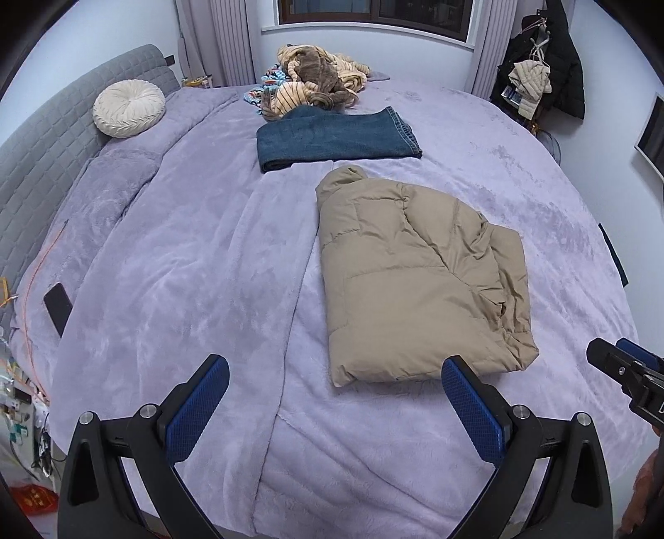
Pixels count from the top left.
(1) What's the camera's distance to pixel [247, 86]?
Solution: The distance from the camera to pixel [247, 86] is 109.0 centimeters.
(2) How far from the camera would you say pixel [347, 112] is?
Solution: From the lens, pixel [347, 112] is about 75.2 centimeters away.
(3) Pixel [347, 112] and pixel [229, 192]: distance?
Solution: The estimated distance from pixel [229, 192] to pixel [347, 112] is 54.5 centimeters.
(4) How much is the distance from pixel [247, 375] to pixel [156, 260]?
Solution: Between pixel [247, 375] and pixel [156, 260], the distance is 29.4 centimeters.
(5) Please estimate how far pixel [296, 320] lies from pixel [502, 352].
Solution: Between pixel [296, 320] and pixel [502, 352], the distance is 28.3 centimeters.
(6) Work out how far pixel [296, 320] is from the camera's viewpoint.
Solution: Measured from the camera, pixel [296, 320] is 37.7 centimeters away.
